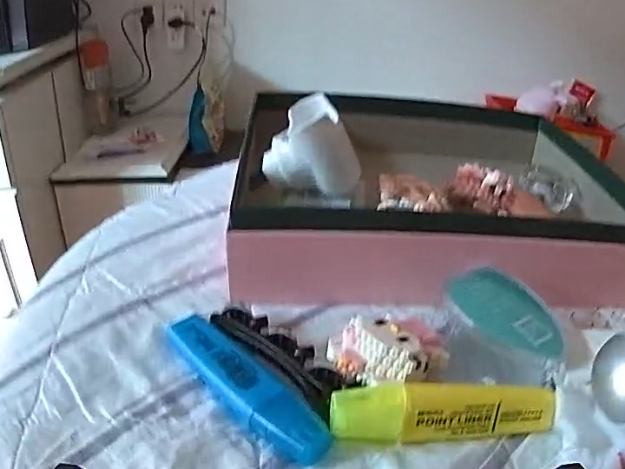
Would the blue highlighter make it through a 0.5 inches-wide passage?
No
Which object has the greater depth, the pink box or the blue highlighter?
The pink box
